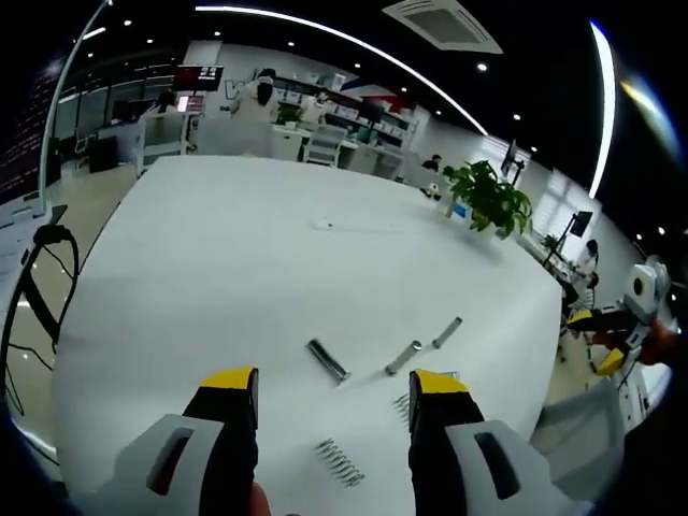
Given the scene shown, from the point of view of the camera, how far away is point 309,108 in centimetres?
346.5

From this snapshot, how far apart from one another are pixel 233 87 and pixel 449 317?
19.286ft

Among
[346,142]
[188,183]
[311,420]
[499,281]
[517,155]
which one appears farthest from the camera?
[517,155]

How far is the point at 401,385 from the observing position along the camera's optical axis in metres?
0.237

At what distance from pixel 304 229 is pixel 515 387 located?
515mm

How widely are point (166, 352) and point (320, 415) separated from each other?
170mm

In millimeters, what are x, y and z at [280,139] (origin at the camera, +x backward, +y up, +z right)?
(-2397, 1577, -716)

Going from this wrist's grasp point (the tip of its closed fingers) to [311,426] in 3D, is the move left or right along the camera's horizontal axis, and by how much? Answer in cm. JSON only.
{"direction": "left", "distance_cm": 2.9}

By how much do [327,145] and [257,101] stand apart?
1.206m

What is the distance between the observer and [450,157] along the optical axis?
5459 millimetres

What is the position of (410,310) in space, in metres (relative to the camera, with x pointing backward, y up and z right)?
(-0.356, -0.069, 0.117)

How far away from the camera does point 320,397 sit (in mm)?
201

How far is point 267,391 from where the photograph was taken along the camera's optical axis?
7.38 inches

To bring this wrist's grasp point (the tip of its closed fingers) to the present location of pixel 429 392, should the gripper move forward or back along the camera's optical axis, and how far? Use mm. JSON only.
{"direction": "back", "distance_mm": 35}

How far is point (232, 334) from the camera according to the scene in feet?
0.736

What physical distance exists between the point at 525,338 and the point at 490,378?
24.5cm

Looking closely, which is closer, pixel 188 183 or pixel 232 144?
pixel 188 183

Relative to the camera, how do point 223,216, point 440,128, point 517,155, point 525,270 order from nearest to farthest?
point 223,216
point 525,270
point 517,155
point 440,128

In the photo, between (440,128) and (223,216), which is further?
(440,128)

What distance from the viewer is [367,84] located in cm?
456.1

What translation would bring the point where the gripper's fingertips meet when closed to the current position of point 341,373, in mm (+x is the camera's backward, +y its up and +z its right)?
(-113, -56, -1)

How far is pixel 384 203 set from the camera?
809 mm

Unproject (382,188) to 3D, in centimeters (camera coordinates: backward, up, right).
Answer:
(-101.0, 37.4, 20.4)

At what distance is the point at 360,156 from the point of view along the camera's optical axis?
2887 millimetres

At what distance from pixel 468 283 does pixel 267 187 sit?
60.2 cm

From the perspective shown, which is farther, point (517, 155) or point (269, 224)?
point (517, 155)

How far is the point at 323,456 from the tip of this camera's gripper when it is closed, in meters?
0.115
